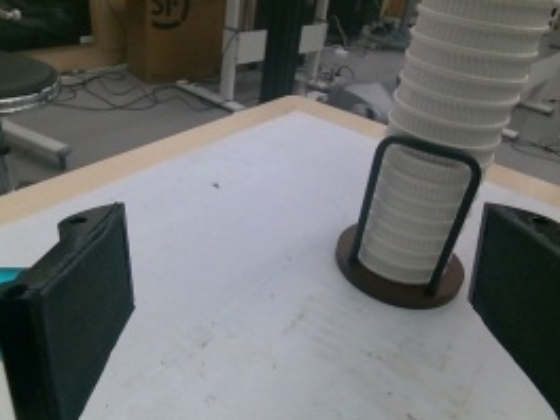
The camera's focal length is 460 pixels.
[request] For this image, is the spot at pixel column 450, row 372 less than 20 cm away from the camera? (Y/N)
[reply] N
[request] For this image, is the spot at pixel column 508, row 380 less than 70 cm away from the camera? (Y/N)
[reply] Y
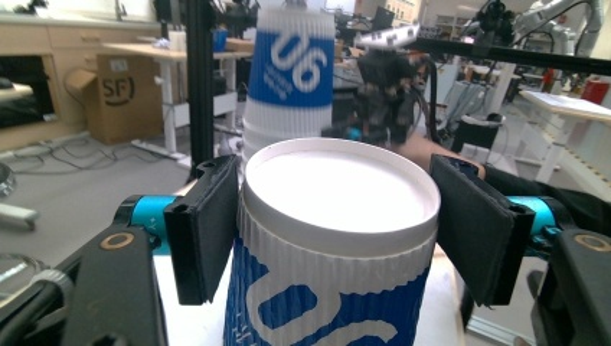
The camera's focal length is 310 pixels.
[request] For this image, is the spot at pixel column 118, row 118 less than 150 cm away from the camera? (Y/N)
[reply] N
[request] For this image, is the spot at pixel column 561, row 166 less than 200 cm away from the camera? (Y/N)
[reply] N
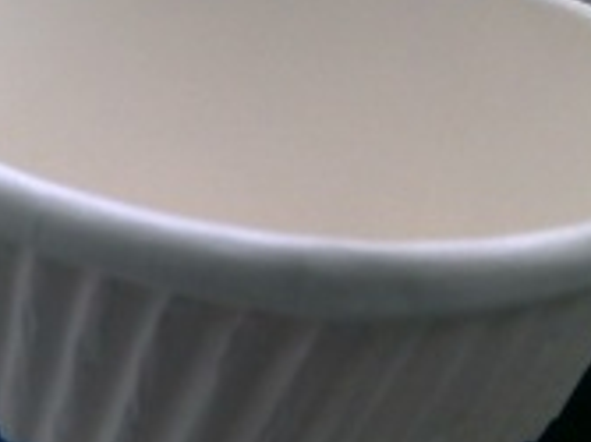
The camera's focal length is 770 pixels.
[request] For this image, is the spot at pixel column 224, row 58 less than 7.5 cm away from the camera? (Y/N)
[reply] N
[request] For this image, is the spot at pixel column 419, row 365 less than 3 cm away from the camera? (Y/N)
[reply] N
